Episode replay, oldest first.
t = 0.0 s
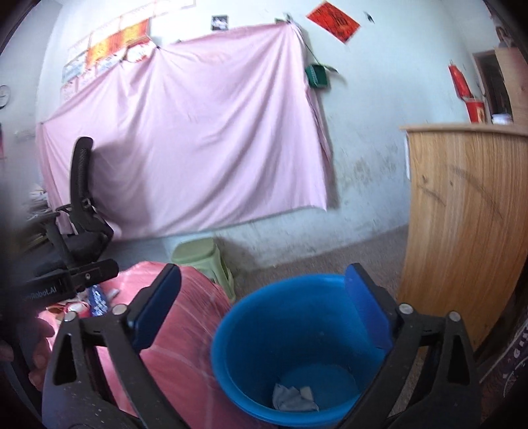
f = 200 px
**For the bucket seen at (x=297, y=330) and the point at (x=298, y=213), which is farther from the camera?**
The point at (x=298, y=213).

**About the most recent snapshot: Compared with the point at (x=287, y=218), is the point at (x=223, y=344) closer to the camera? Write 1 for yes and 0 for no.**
1

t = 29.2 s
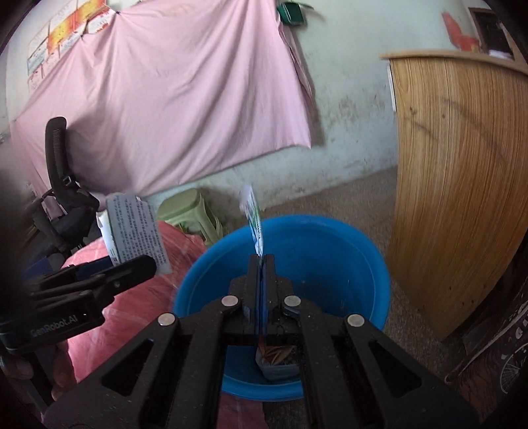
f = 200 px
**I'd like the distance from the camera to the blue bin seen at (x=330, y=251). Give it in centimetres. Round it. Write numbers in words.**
Thirty centimetres.

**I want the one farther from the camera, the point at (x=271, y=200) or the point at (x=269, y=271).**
The point at (x=271, y=200).

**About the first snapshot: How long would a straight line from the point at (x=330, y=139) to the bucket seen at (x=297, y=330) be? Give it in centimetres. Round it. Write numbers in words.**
One hundred one centimetres.

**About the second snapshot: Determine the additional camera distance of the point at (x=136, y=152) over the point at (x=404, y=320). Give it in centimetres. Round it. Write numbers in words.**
Forty-three centimetres.

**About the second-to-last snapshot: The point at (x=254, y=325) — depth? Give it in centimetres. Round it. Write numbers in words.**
Thirty centimetres.

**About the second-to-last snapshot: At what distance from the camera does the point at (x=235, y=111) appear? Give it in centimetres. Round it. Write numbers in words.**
Ninety-four centimetres.

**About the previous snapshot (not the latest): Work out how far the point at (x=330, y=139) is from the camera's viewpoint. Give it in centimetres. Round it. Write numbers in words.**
One hundred five centimetres.

